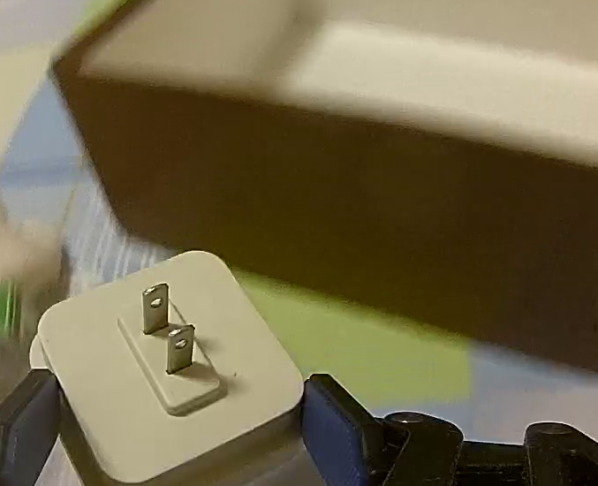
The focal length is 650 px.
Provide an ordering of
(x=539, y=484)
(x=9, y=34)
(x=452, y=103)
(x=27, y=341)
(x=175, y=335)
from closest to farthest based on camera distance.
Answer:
1. (x=539, y=484)
2. (x=175, y=335)
3. (x=27, y=341)
4. (x=452, y=103)
5. (x=9, y=34)

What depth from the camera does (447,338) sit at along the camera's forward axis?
0.301 meters

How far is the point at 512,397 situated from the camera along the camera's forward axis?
0.905ft

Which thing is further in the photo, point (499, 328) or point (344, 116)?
point (499, 328)

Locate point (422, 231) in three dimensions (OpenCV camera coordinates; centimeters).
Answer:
(4.9, -0.4, 25.8)

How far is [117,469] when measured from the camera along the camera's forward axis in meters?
0.125

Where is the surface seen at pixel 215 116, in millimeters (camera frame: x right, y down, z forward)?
(-33, -50, 259)

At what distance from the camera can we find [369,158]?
24.1 centimetres

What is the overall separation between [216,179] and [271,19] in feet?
0.726

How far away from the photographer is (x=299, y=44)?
48.0 centimetres

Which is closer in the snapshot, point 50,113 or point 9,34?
point 50,113

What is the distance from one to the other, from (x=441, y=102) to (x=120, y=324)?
32.0 centimetres

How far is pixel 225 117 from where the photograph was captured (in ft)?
0.844

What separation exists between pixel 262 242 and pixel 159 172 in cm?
5.9

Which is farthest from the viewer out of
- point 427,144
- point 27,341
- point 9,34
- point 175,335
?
point 9,34

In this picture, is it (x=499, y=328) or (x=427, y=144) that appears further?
(x=499, y=328)

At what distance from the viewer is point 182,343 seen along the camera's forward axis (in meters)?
0.136

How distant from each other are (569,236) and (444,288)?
0.217 feet

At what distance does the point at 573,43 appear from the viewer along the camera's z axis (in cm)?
41.8

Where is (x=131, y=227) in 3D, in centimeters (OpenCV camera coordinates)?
(-9.2, -0.8, 35.5)

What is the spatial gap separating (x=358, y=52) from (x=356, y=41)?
1.5cm

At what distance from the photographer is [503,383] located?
281 millimetres

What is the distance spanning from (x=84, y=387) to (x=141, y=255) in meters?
0.230
